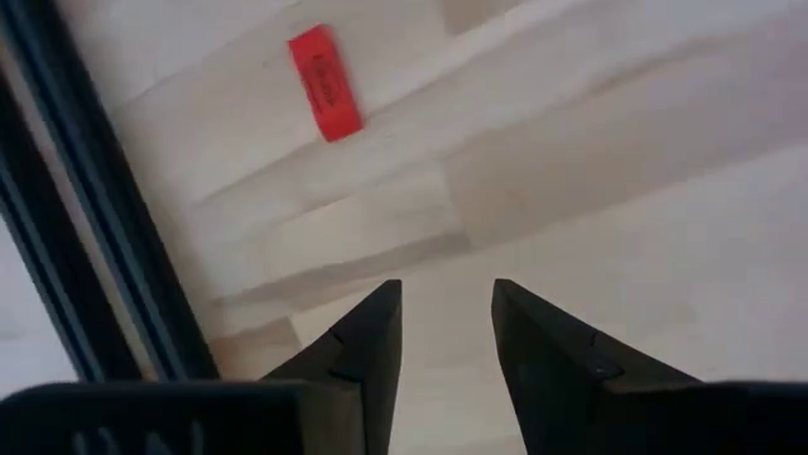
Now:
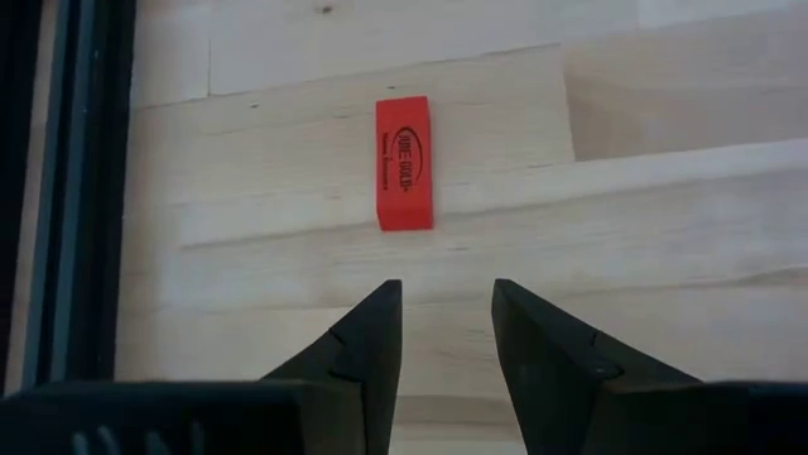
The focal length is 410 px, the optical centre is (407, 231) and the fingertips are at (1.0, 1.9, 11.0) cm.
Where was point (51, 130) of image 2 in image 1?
[62, 154]
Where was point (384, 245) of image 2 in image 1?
[334, 152]
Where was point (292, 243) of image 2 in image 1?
[270, 173]
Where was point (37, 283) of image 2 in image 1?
[112, 265]
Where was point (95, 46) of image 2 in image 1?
[52, 65]
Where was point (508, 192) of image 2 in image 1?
[409, 81]
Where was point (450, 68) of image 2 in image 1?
out of view
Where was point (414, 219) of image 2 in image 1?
[347, 126]
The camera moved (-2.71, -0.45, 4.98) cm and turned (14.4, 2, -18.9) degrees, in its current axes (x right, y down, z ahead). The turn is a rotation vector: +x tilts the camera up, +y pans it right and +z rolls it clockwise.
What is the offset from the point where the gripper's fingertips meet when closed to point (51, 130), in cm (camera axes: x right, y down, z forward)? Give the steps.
Same point in image 1: (62, 154)
Lens distortion: small
Corrected for the turn = (62, 154) rotated by (-14.4, -2, 18.9) degrees = (81, 148)
Disparity in x = 81 − 51 = 30 px
Pixels from centre = 81 − 407 = -326 px
Depth = (focal length × move right − pixels from centre × move ahead) / disparity = (410 × (-2.71) − (-326) × 4.98) / 30 = (-1111.1 − (-1623.48)) / 30 = 512.38 / 30 = 17.1 cm
Right of the camera ≈ -15.1 cm
Down from the camera ≈ -4.2 cm
Offset = (right, down, depth) − fingertips = (-15.1, -4.2, 17.1) − (1.0, 1.9, 11.0) = (-16.1, -6.1, 6.1) cm
If I closed now, would that point be between the fingertips? no
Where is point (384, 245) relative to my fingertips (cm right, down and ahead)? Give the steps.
Same point in image 1: (334, 152)
Lens distortion: small
Corrected for the turn = (334, 152) rotated by (-14.4, -2, 18.9) degrees = (334, 233)
Disparity in x = 334 − 384 = -50 px
Pixels from centre = 334 − 407 = -73 px
Depth = (focal length × move right − pixels from centre × move ahead) / disparity = (410 × (-2.71) − (-73) × 4.98) / (-50) = (-1111.1 − (-363.54)) / (-50) = -747.56 / (-50) = 15.0 cm
Right of the camera = (x − centre x) × depth / focal length = (384 − 407) × 15.0 / 410 = -0.8 cm
Down from the camera = (y − centre y) × depth / focal length = (245 − 231) × 15.0 / 410 = 0.5 cm
Offset = (right, down, depth) − fingertips = (-0.8, 0.5, 15.0) − (1.0, 1.9, 11.0) = (-1.8, -1.4, 4.0) cm
If I closed now, would that point be between the fingertips? no
